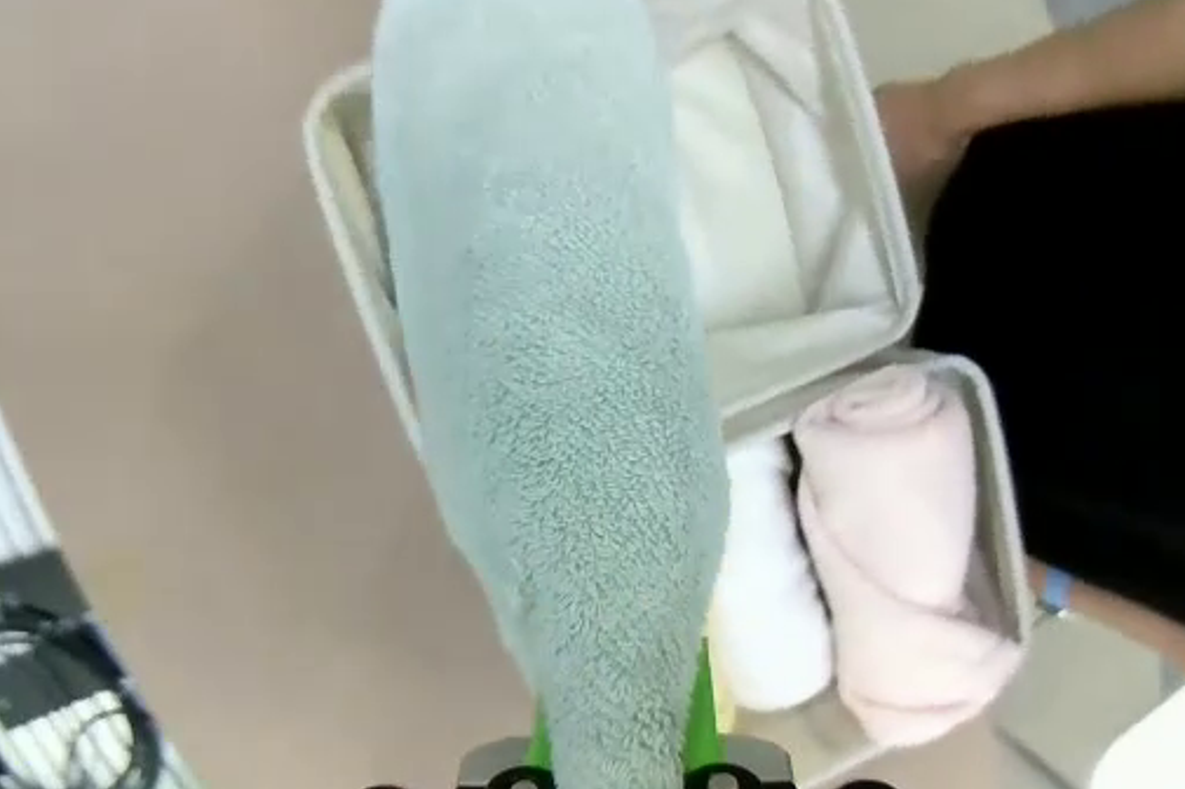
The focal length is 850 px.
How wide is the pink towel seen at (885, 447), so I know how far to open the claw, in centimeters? 9.0cm
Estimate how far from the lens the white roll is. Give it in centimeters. 51.4cm
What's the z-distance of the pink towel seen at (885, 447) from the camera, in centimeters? 40.1cm
